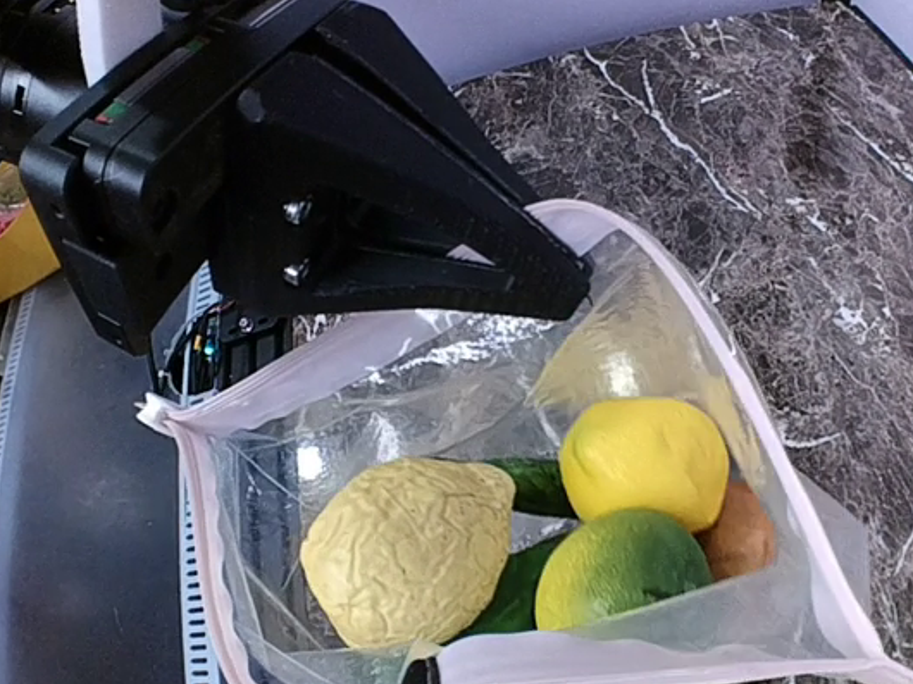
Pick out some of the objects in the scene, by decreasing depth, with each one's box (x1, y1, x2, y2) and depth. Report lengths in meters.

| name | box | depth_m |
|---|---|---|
| green cucumber | [455, 532, 567, 639] | 0.199 |
| beige wrinkled ball | [301, 458, 515, 648] | 0.191 |

